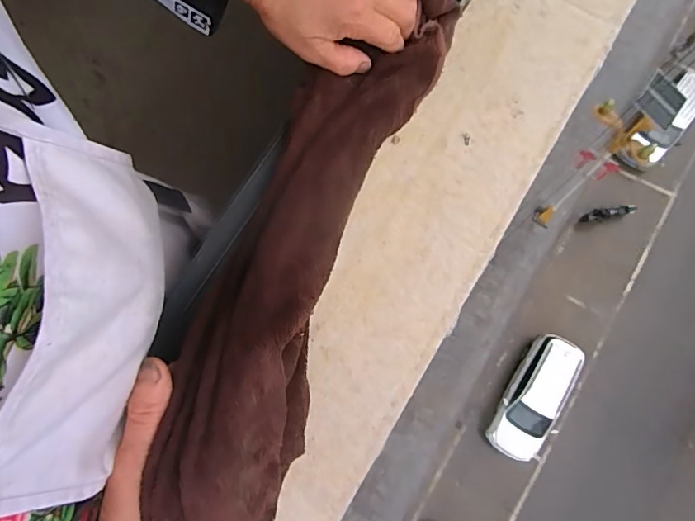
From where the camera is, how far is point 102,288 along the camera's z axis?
0.211 m

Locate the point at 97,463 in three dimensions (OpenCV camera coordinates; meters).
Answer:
(-0.132, 0.107, 0.235)

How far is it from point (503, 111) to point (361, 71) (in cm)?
12.8

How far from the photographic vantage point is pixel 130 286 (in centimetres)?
23.3

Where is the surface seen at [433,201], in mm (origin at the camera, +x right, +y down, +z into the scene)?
(69, -49, 397)

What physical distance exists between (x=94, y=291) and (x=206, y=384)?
0.305 ft

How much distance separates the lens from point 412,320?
0.373 m

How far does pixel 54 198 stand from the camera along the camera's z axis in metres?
0.193

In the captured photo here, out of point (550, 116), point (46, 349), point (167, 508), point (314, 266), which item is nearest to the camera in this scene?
point (46, 349)

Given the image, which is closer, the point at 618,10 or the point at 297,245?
the point at 297,245

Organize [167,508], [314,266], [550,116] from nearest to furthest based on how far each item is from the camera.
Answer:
[167,508] < [314,266] < [550,116]

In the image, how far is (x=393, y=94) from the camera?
0.391 m

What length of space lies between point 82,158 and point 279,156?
19.3cm

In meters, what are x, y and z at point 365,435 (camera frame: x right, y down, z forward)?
(0.011, 0.128, 0.347)

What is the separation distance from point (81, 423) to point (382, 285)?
0.229 m

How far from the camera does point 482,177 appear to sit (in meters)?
0.404

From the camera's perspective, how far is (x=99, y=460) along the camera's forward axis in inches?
9.36

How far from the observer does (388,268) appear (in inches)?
14.89

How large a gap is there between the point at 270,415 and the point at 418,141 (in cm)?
25.6

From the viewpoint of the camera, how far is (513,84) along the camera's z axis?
42.7 cm

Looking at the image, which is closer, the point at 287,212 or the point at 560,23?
the point at 287,212

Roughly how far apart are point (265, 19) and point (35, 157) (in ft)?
0.795

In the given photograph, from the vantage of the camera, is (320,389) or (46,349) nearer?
(46,349)
